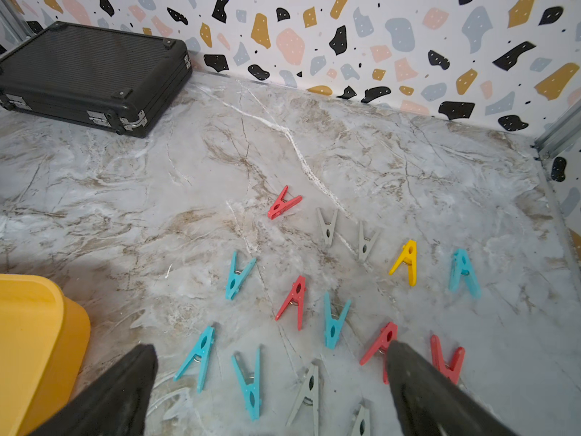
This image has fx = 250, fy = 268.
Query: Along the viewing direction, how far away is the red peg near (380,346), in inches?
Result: 10.1 in
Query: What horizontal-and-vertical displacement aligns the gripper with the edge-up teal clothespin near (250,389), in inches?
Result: 0.9 in left, 6.2 in down
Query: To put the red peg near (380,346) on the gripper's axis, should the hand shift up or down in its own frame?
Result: down
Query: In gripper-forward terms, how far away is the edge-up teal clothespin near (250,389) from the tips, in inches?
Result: 3.1 in
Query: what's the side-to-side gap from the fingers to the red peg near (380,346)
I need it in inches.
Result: 4.4 in right
